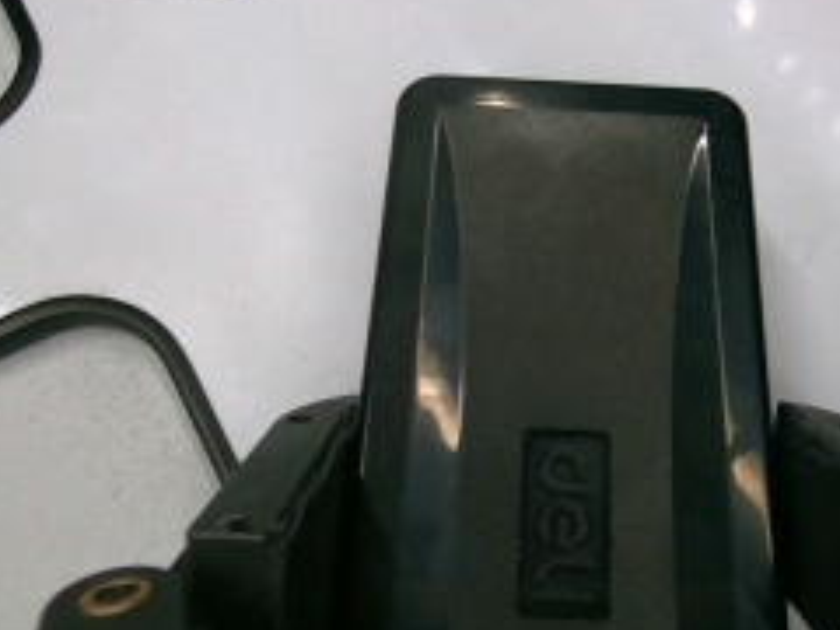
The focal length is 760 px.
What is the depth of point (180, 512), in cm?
11.6
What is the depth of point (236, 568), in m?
0.061
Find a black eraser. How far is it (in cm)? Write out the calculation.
Location: (561, 432)
Endpoints: (365, 444), (764, 444)
Span in pixels = 764 - 365 = 399 px
Actual span ≈ 4.2 cm
Distance from the camera = focal length · actual span / span in pixels = 760 · 4.2 / 399 = 8.0 cm
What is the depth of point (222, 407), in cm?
11.8
